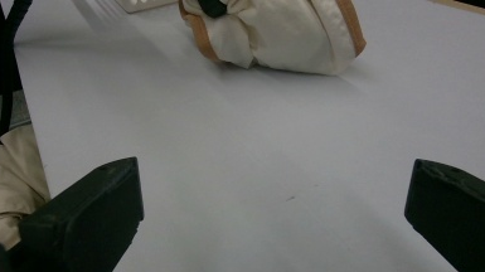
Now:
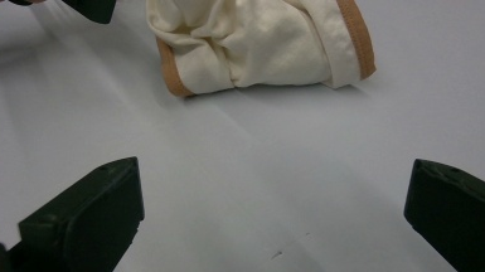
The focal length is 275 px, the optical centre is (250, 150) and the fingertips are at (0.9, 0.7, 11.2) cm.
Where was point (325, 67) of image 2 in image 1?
[326, 40]
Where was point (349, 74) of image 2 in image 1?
[345, 46]
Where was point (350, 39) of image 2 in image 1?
[342, 16]
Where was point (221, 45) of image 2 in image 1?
[240, 18]
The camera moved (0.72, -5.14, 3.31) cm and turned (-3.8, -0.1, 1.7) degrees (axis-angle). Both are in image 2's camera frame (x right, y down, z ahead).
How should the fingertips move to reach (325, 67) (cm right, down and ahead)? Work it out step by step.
In image 1: (326, 40)
Lens distortion: small
With the camera's turn undone = (326, 40) rotated by (3.8, 0.1, -1.7) degrees = (325, 16)
Parallax in y = 16 - 67 = -51 px
Pixels from centre = 16 - 150 = -134 px
Depth = (focal length * move down - pixels from centre * move ahead) / parallax = (275 * (-5.14) - (-134) * 3.31) / (-51) = (-1413.5 - (-443.54)) / (-51) = -969.96 / (-51) = 19.0 cm
Right of the camera = (x - centre x) * depth / focal length = (325 - 250) * 19.0 / 275 = 5.2 cm
Down from the camera = (y - centre y) * depth / focal length = (67 - 150) * 19.0 / 275 = -5.7 cm
From the fingertips = (right, down, depth) - fingertips = (5.2, -5.7, 19.0) - (0.9, 0.7, 11.2) = (4.3, -6.4, 7.8) cm
Between the fingers? no
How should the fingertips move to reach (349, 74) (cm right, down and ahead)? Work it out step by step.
In image 1: (345, 46)
Lens distortion: small
With the camera's turn undone = (345, 46) rotated by (3.8, 0.1, -1.7) degrees = (345, 22)
Parallax in y = 22 - 74 = -52 px
Pixels from centre = 22 - 150 = -128 px
Depth = (focal length * move down - pixels from centre * move ahead) / parallax = (275 * (-5.14) - (-128) * 3.31) / (-52) = (-1413.5 - (-423.68)) / (-52) = -989.82 / (-52) = 19.0 cm
Right of the camera = (x - centre x) * depth / focal length = (349 - 250) * 19.0 / 275 = 6.8 cm
Down from the camera = (y - centre y) * depth / focal length = (74 - 150) * 19.0 / 275 = -5.3 cm
From the fingertips = (right, down, depth) - fingertips = (6.8, -5.3, 19.0) - (0.9, 0.7, 11.2) = (5.9, -6.0, 7.8) cm
Between the fingers? no
